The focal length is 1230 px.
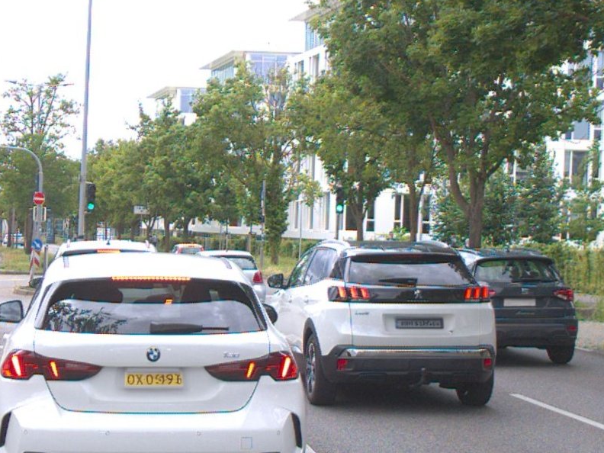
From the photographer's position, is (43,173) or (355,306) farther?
(43,173)

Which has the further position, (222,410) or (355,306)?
(355,306)

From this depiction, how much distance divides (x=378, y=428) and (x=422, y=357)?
76 centimetres

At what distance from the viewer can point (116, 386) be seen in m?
6.49

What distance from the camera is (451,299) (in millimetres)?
11281

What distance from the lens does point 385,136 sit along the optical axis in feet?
131

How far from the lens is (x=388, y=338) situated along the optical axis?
11240 mm

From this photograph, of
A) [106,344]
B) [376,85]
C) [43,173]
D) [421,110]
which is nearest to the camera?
[106,344]

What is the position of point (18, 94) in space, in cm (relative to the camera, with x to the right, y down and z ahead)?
(-1800, -808, 7714)

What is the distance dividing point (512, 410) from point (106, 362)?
6.42 m

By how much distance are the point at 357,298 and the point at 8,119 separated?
6788 centimetres

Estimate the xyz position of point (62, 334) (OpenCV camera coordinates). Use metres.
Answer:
(-1.27, 0.55, 6.42)

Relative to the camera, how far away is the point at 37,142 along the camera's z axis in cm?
6402

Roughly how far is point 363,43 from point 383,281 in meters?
21.4

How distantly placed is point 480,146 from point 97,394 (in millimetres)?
27893

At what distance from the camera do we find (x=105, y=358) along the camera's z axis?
6.34 meters

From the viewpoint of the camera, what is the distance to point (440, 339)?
37.0 feet

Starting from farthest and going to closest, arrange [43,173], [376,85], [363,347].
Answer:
1. [43,173]
2. [376,85]
3. [363,347]

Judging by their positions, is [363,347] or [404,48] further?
[404,48]

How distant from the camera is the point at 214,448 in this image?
6.43 metres

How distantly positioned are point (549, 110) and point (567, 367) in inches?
646

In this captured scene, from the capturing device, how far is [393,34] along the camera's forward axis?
3108 centimetres

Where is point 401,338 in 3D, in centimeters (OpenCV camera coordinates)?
(88, 95, 1122)
